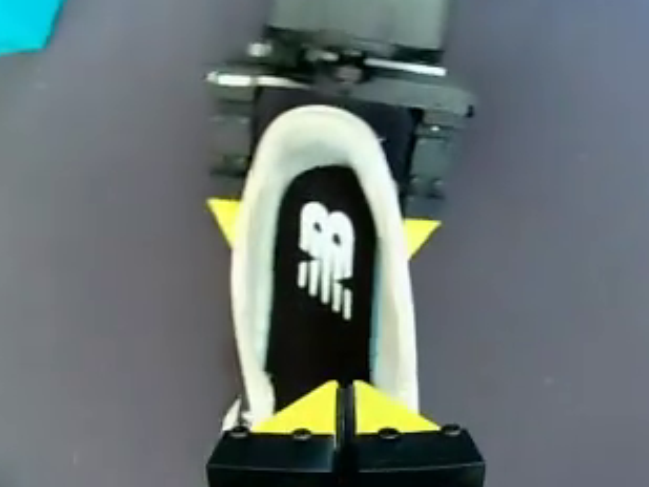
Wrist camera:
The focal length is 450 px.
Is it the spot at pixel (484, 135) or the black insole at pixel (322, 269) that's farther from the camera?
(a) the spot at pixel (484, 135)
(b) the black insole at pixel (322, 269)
a
